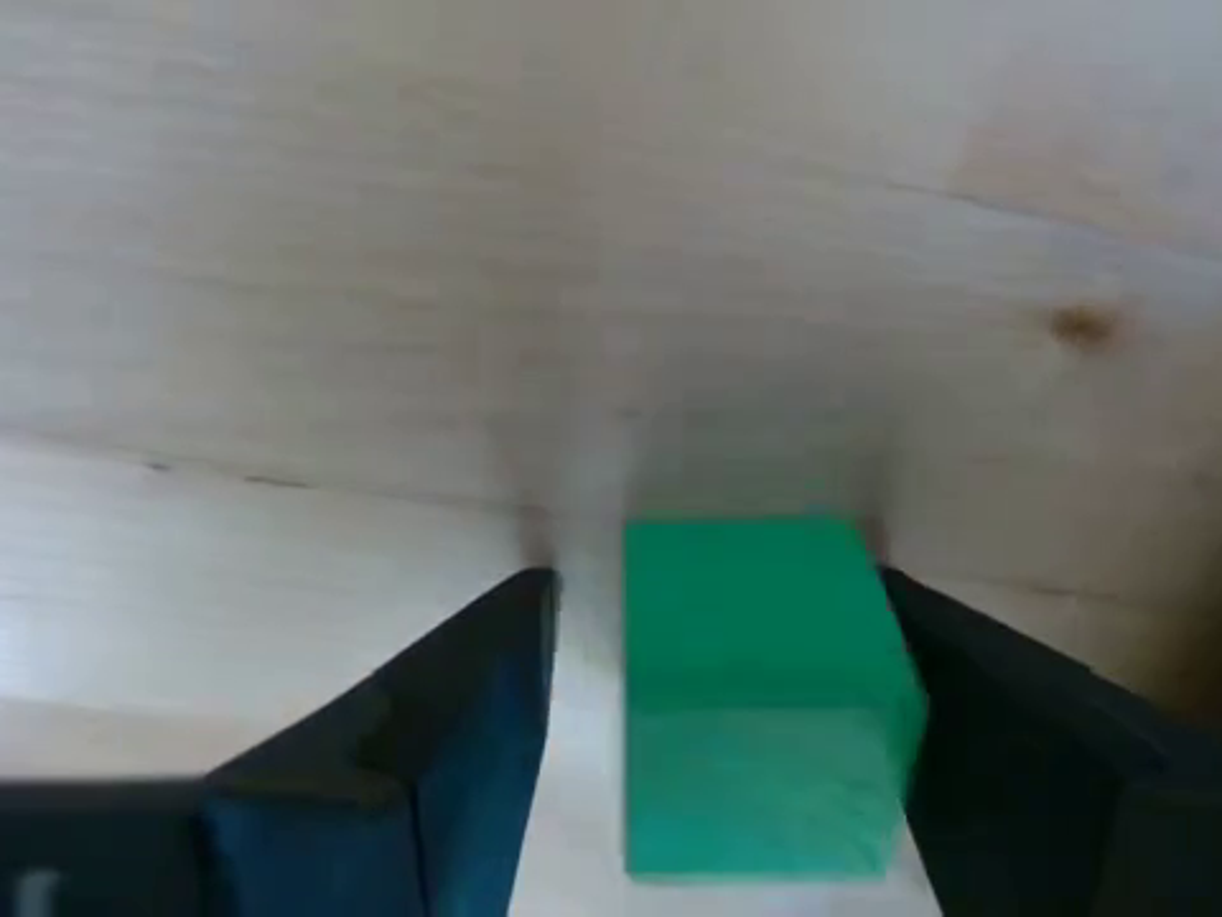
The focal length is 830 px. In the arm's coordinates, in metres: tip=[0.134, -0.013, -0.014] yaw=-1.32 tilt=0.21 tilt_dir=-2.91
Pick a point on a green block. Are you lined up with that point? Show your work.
Green block: pixel (749, 689)
Going straight down, the gripper lands at: (720, 594)
Gap right in the picture ≈ 0.001 m
Gap up in the picture ≈ 0.010 m, after correcting for the viewing angle (in raw pixels, the point is below the landing spot)
Picture right, in the arm's axes = (cos(yaw), sin(yaw)) = (cos(-1.32), sin(-1.32)) = (0.248, -0.969)
Picture up, in the arm's axes = (-sin(yaw), cos(yaw)) = (0.969, 0.248)
Move = gap right × picture right + gap up × picture up = 0.001 × (0.248, -0.969) + 0.010 × (0.969, 0.248) = (0.010, 0.002) m
Target = tip + move = (0.134, -0.013) + (0.010, 0.002) = (0.144, -0.011) m
Distance to move = √(0.010² + 0.002²) = 0.010 m
Lined up (within 0.02 m)? 0.010 < 0.02, so yes
